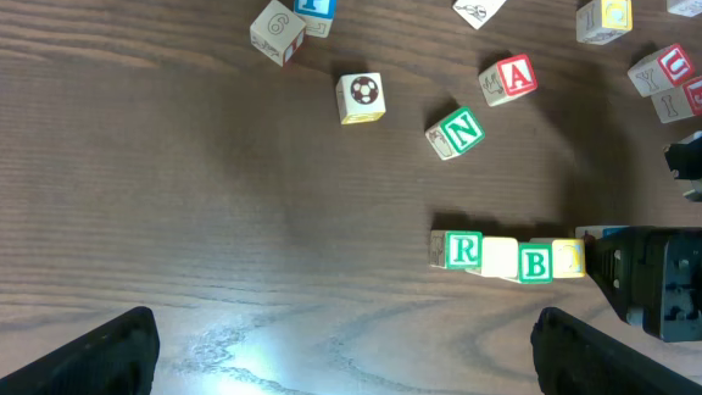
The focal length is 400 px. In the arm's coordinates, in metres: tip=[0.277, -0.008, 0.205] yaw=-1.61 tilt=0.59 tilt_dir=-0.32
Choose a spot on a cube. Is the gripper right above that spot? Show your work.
Cube: pixel (605, 18)
Spot straight below the gripper: (288, 264)
Offset right in the picture ≈ 0.260 m
Offset up in the picture ≈ 0.210 m
Picture right, in the arm's axes = (cos(yaw), sin(yaw)) = (cos(-1.61), sin(-1.61)) = (-0.039, -0.999)
Picture up, in the arm's axes = (-sin(yaw), cos(yaw)) = (0.999, -0.039)
Move = offset right × picture right + offset up × picture up = 0.260 × (-0.039, -0.999) + 0.210 × (0.999, -0.039) = (0.200, -0.268) m
New position = tip + move = (0.277, -0.008) + (0.200, -0.268) = (0.477, -0.276) m
Distance to move = √(0.200² + (-0.268)²) = 0.334 m
Lined up (within 0.02 m)? 0.334 ≥ 0.02, so no
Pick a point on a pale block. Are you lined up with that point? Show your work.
Pale block: pixel (358, 88)
Spot straight below the gripper: (288, 264)
Offset right in the picture ≈ 0.046 m
Offset up in the picture ≈ 0.132 m
Picture right, in the arm's axes = (cos(yaw), sin(yaw)) = (cos(-1.61), sin(-1.61)) = (-0.039, -0.999)
Picture up, in the arm's axes = (-sin(yaw), cos(yaw)) = (0.999, -0.039)
Move = offset right × picture right + offset up × picture up = 0.046 × (-0.039, -0.999) + 0.132 × (0.999, -0.039) = (0.130, -0.051) m
New position = tip + move = (0.277, -0.008) + (0.130, -0.051) = (0.407, -0.059) m
Distance to move = √(0.130² + (-0.051)²) = 0.140 m
Lined up (within 0.02 m)? 0.140 ≥ 0.02, so no
